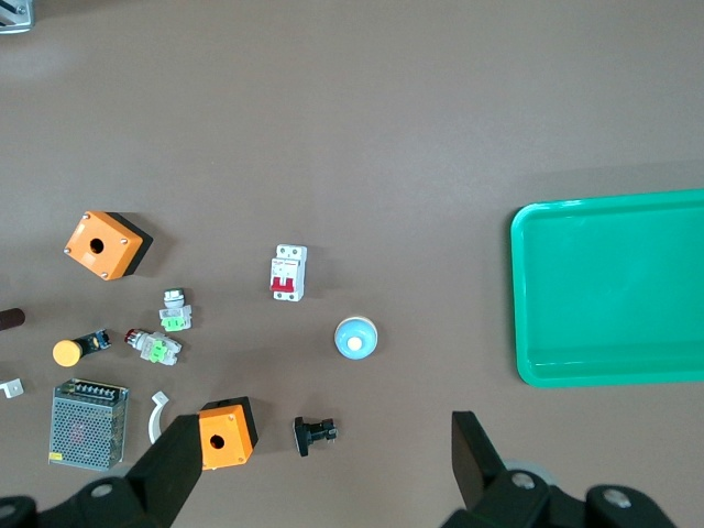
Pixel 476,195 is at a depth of 61.8 cm.
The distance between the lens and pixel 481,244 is 62.5 cm.
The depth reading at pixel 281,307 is 66.1 cm.
